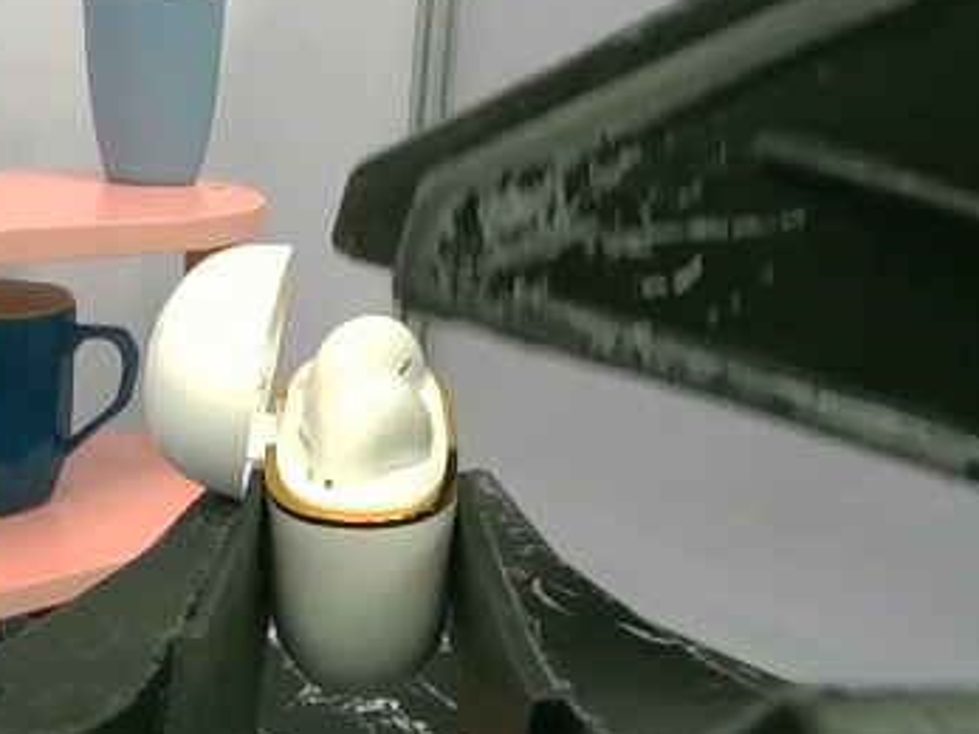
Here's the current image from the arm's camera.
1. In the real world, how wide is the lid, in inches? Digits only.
0.6
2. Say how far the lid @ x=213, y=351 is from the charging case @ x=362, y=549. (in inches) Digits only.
1.1
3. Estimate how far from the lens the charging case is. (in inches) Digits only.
4.7
